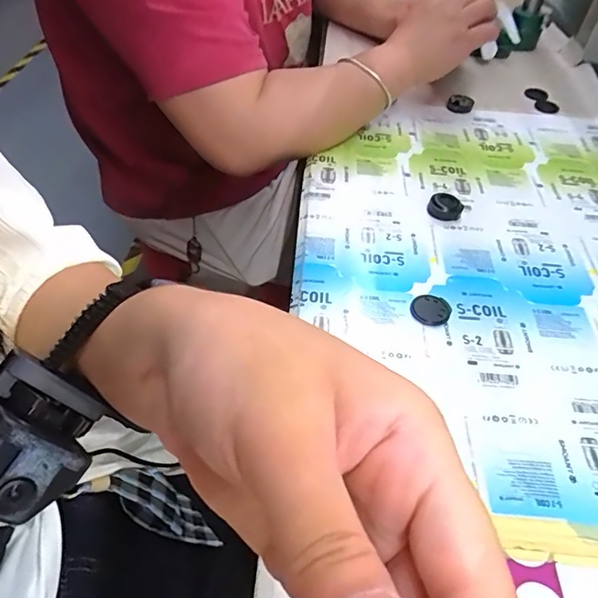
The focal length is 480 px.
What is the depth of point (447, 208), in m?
0.436
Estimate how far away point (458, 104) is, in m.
0.565
